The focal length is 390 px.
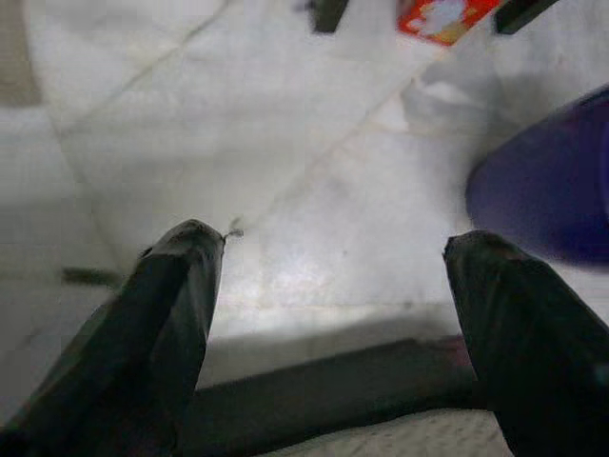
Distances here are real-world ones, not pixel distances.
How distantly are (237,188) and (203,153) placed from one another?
2.93 inches

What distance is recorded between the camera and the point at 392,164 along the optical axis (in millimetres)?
666

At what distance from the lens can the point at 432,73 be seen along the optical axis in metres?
0.68

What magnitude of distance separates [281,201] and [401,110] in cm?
26.3

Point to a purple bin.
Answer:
[542,186]

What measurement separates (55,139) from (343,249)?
0.46 metres

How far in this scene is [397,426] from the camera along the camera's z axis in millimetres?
435

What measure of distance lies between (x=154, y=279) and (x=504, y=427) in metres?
0.07

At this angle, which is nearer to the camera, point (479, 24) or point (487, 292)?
point (487, 292)

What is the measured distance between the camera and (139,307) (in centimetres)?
6.1

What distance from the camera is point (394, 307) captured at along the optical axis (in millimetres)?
673

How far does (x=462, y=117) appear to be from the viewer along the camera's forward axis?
2.293 feet

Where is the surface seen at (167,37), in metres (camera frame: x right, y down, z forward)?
(-0.204, -0.282, 0.582)

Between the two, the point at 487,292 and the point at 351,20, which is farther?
the point at 351,20

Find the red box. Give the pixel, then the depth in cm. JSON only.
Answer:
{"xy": [442, 14], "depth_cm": 58.6}

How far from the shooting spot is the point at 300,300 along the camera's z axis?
2.058 feet

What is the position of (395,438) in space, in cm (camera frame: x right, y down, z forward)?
(9.9, 23.0, 41.8)

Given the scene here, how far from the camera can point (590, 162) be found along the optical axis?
0.40 meters
